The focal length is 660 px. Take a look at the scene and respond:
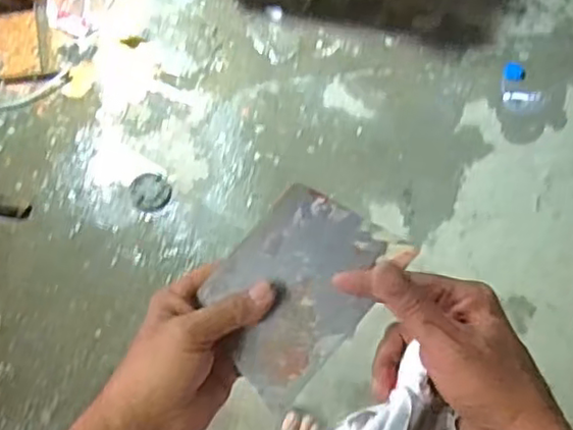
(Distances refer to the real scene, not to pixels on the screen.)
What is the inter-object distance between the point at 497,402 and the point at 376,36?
138.4 centimetres

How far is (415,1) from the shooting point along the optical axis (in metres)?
1.659

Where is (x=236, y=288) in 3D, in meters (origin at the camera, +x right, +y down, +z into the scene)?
(-0.035, 0.051, 0.469)

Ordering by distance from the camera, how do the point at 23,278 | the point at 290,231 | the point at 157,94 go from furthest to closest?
the point at 157,94, the point at 23,278, the point at 290,231

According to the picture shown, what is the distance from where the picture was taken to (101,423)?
1.368ft

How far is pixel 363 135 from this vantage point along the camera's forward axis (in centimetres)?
155.6

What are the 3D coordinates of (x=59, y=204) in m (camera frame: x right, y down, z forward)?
(-0.501, -0.025, 1.465)

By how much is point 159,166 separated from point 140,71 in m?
0.254

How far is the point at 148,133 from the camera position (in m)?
1.527

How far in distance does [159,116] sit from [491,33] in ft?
2.838

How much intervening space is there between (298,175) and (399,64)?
1.283 ft

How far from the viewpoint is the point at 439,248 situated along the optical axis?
1.482 metres

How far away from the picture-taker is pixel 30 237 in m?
1.431

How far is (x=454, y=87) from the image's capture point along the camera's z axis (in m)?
1.611

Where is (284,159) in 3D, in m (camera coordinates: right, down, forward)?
(-0.004, -0.129, 1.527)

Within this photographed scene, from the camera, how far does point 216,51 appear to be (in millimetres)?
1601

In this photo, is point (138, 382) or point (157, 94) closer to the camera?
point (138, 382)

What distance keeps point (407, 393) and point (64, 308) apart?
114.5 cm

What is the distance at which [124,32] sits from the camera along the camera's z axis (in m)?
1.604

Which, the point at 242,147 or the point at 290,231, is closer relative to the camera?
the point at 290,231

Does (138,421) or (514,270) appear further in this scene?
(514,270)

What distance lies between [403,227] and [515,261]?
0.846ft

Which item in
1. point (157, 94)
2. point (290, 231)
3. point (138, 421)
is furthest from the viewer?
point (157, 94)
